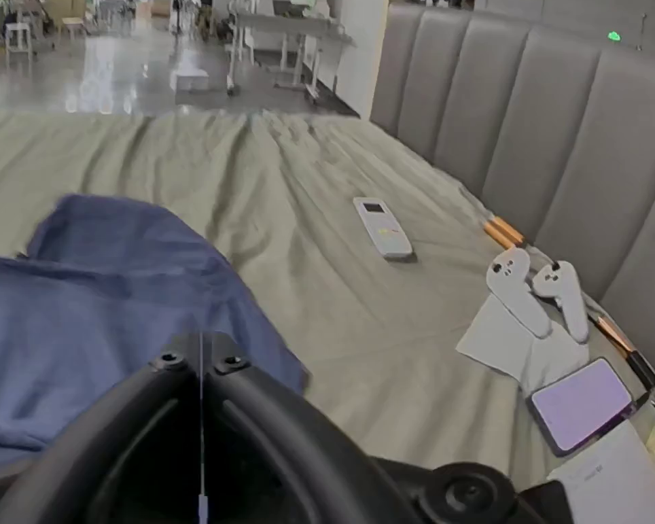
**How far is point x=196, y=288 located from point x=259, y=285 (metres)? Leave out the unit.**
0.071

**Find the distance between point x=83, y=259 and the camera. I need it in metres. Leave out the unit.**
0.348

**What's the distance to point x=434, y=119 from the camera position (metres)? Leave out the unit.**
0.811

